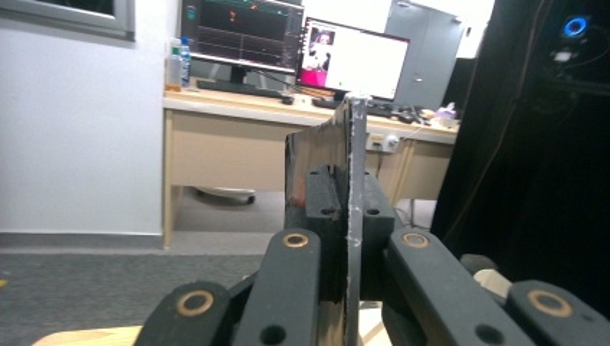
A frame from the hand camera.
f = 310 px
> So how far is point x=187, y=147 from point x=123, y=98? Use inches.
12.4 in
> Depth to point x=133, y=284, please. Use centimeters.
128.2 cm
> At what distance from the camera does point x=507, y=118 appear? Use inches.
51.6 in
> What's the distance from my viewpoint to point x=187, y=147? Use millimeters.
1394 mm
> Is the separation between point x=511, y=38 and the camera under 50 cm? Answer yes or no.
No
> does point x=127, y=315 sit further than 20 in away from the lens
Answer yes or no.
Yes
